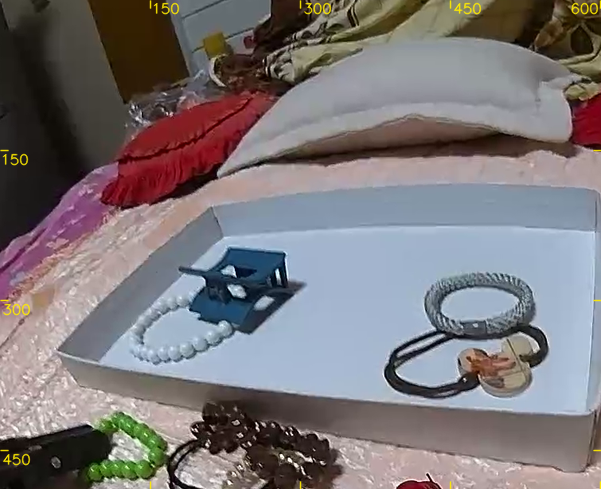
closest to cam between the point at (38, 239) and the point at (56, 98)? It looks like the point at (38, 239) is nearer.
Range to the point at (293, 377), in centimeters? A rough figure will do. It's roughly 25cm from the lens.
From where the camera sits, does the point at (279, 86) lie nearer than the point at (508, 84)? No.
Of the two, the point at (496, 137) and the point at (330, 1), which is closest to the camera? Looks like the point at (496, 137).
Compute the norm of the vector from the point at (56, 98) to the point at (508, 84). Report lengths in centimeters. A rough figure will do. My estimate is 191cm.
